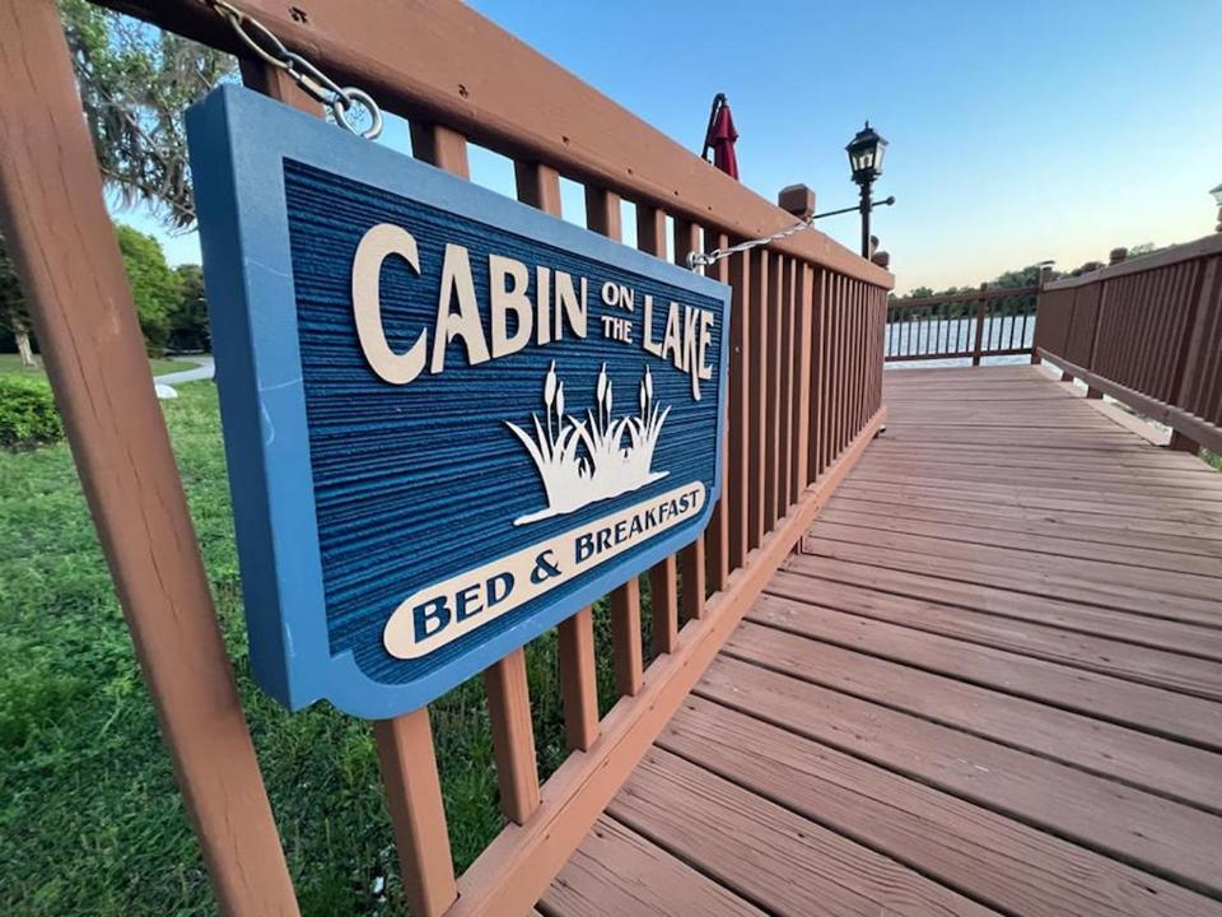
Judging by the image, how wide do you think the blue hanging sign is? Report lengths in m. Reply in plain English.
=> The span of the blue hanging sign from edge to edge is 0.650 metres.
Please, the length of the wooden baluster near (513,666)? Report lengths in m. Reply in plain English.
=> The span of the wooden baluster near (513,666) along its longest direction is 0.933 metres.
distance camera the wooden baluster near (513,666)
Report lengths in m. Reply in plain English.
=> In this image, the depth of the wooden baluster near (513,666) is roughly 0.830 metres.
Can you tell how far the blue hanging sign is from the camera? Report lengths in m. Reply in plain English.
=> The camera sees the blue hanging sign at a depth of 0.663 metres.
